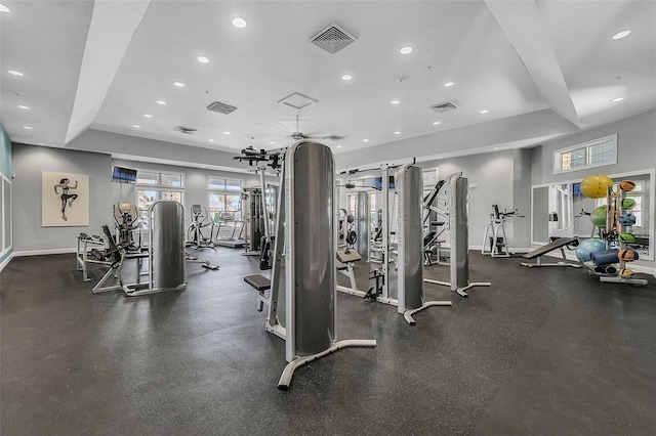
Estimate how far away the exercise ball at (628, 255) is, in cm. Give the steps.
Edges: (617, 255), (638, 254)
Actual span ≈ 36.3 cm
Span in the image = √((638 − 617)² + (255 − 254)²) = 21 px
Focal length ≈ 270 px
Depth = focal length × actual span / span in the image = 270 × 36.3 / 21 = 466.7 cm
